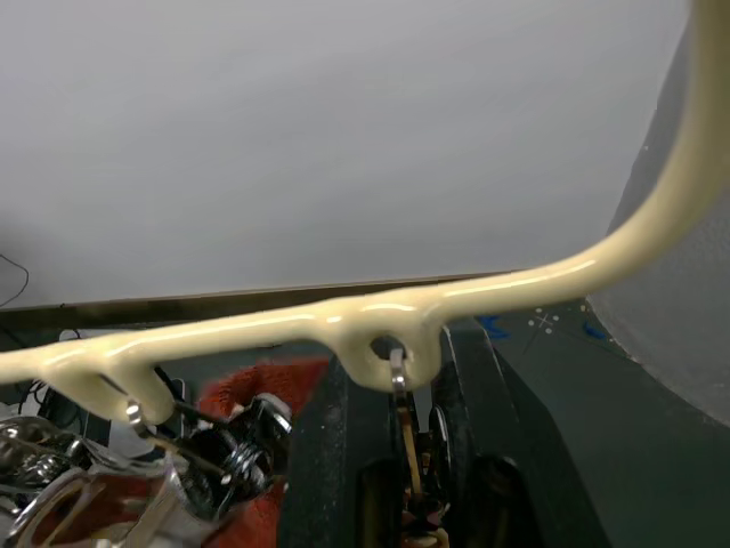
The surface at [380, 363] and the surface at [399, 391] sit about 0.2 in from each other.
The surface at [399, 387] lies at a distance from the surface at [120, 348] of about 1.7 in.
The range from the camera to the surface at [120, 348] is 2.6 in.
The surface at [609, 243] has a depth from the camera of 2.8 in.
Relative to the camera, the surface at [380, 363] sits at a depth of 2.7 in.
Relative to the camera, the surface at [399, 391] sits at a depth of 2.7 in.
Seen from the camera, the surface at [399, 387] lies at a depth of 2.7 in.
